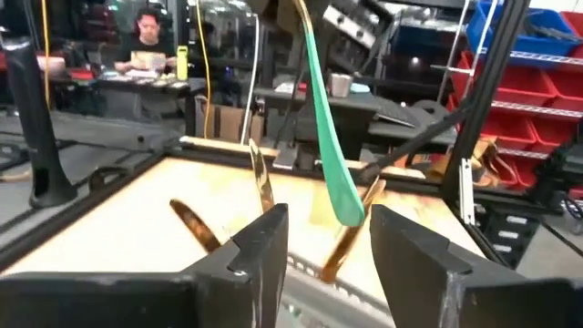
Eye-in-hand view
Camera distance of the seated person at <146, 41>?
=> 2.57 m
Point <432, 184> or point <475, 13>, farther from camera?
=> Point <475, 13>
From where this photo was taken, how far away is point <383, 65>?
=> 3.42 m
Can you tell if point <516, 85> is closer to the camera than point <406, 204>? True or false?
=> False
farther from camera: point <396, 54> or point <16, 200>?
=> Point <396, 54>
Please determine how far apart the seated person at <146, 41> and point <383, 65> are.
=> 2.50 m
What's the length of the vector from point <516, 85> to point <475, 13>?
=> 0.60 m
